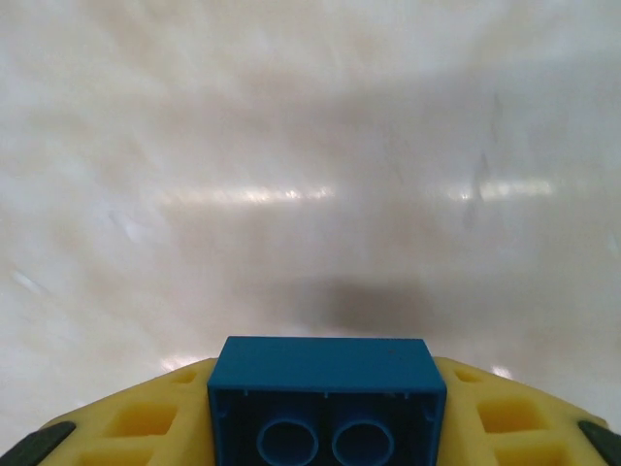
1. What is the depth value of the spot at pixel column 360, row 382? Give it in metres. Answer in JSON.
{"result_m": 0.070}
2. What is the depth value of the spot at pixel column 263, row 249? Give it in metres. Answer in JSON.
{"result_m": 0.128}
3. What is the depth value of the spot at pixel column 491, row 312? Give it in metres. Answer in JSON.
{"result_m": 0.118}
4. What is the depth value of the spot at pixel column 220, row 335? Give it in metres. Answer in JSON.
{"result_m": 0.136}
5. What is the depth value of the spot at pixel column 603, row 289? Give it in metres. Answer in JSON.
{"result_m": 0.112}
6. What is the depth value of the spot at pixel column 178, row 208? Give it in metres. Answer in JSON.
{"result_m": 0.131}
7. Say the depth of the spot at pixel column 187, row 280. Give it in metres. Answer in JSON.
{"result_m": 0.135}
